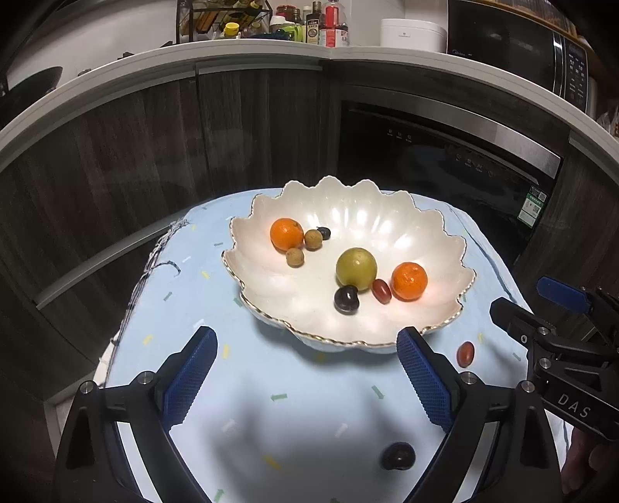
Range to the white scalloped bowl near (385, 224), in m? 0.341 m
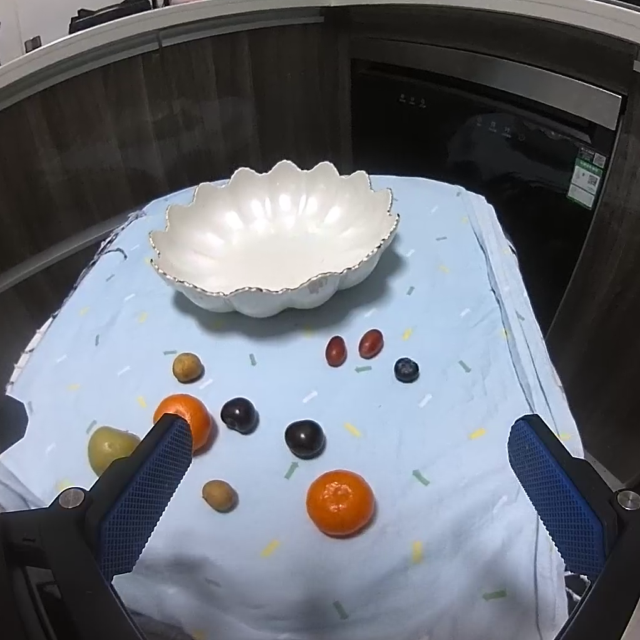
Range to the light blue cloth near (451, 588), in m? 0.191 m
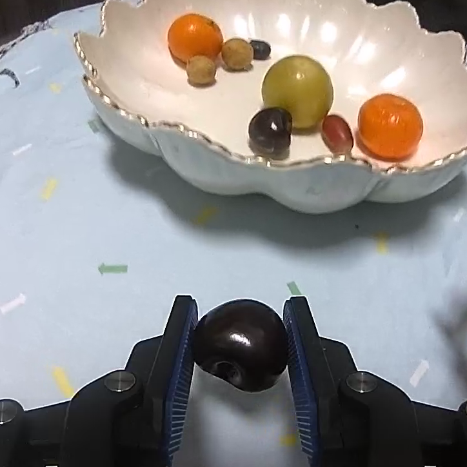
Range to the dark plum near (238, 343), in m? 0.103 m
